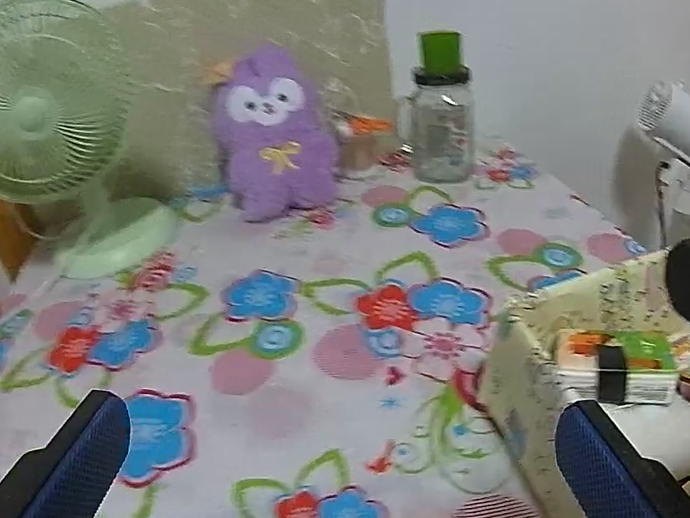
**Question:** After a horizontal flip of the picture, which one should I tell a viewer is the leftmost, the purple plush toy @ (x=275, y=141) or the green desk fan @ (x=33, y=88)?
**Answer:** The purple plush toy

**Question:** If the photo were cut along a vertical line running between the purple plush toy @ (x=275, y=141) and the green desk fan @ (x=33, y=88), which piece would hold the green desk fan @ (x=33, y=88), the left or right one?
**Answer:** Left

**Question:** If the two were slid sideways, each keeping its distance from the camera, until they overlapped in the picture, which of the green desk fan @ (x=33, y=88) or the purple plush toy @ (x=275, y=141) would be on top?
**Answer:** The green desk fan

**Question:** Would a depth camera at this viewpoint give the purple plush toy @ (x=275, y=141) a greater depth reading than the green desk fan @ (x=33, y=88)?
**Answer:** Yes

